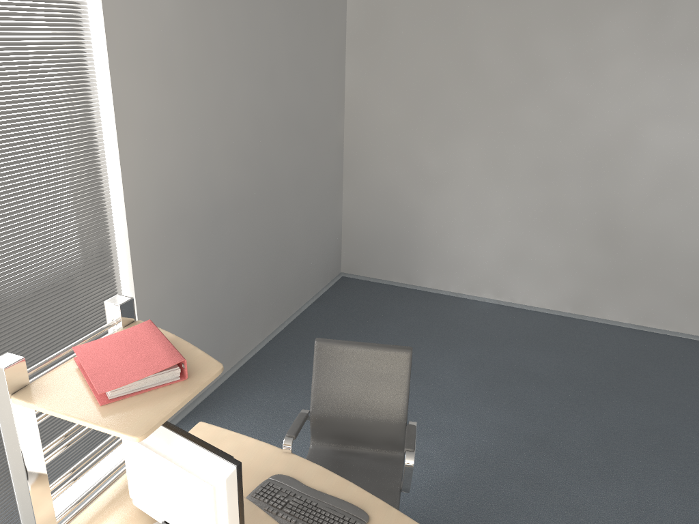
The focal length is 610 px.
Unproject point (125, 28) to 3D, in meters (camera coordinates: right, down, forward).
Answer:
(-1.15, -1.20, 3.10)

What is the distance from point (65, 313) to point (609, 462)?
332 cm

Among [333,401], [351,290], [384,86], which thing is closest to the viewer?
[333,401]

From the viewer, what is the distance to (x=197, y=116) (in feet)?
12.4

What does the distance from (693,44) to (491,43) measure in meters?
1.55

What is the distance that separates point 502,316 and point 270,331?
217 cm

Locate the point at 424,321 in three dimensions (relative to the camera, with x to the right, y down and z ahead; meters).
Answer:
(0.69, 0.54, 5.56)

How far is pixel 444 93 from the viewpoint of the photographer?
551 cm

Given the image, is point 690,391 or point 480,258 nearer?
point 690,391

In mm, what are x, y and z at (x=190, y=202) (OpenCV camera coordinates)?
(-1009, -380, 3850)

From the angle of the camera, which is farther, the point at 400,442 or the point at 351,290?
the point at 351,290

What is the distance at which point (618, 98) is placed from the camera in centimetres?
499

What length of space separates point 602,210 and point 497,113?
4.13 ft

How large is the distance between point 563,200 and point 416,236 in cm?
143

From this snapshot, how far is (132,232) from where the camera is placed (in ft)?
11.1

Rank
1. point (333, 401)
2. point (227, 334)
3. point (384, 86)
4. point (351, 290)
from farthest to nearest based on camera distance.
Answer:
point (351, 290) > point (384, 86) > point (227, 334) > point (333, 401)

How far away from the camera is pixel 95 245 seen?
3239mm

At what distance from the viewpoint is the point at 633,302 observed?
5.48 m

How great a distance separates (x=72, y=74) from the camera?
2.92m

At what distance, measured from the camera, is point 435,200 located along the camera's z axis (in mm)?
5873

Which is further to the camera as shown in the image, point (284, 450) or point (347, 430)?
point (347, 430)

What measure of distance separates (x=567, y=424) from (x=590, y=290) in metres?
1.82

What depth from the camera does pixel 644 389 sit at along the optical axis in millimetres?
4584
